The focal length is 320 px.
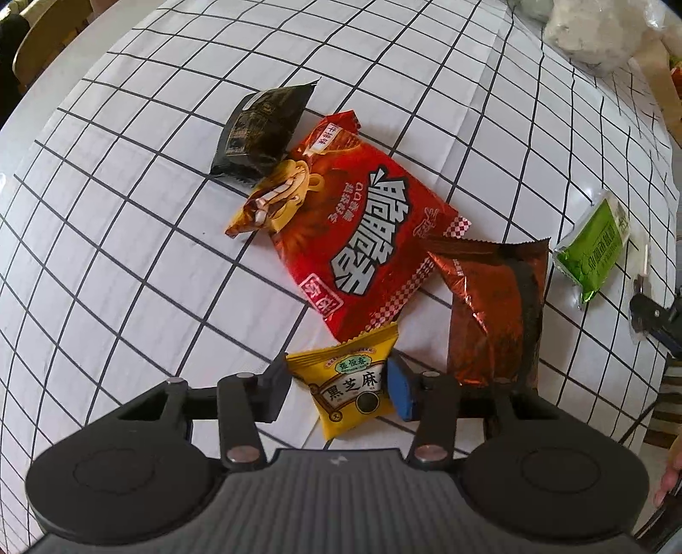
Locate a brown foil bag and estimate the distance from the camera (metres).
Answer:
[495, 315], 0.139 metres

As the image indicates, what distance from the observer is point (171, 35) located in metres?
0.201

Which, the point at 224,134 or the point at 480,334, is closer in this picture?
the point at 480,334

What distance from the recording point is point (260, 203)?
0.489 feet

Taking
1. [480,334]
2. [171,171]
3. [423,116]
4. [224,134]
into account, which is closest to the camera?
[480,334]

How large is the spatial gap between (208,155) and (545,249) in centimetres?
21.8

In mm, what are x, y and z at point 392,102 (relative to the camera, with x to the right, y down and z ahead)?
(40, -132, 204)

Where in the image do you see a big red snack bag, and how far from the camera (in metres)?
[362,222], 0.154 metres

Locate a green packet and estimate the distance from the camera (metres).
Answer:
(595,252), 0.179 metres

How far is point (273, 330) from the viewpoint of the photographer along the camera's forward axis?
172mm

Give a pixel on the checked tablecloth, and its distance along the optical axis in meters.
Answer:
(128, 239), 0.171 meters

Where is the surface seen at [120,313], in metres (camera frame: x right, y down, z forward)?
(-0.134, 0.018, 0.164)

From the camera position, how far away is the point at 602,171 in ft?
0.721

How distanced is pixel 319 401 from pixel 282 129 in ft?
0.465

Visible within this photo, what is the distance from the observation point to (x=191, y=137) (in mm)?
186

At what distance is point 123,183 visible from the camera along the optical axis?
17.6 cm

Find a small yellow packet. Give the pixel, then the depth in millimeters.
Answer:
[350,384], 141 millimeters

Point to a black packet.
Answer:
(260, 132)

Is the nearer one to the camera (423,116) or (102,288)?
(102,288)

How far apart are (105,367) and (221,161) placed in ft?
0.480

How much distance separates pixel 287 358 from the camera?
13.8cm

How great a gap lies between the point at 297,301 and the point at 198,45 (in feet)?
0.788

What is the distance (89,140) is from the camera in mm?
179
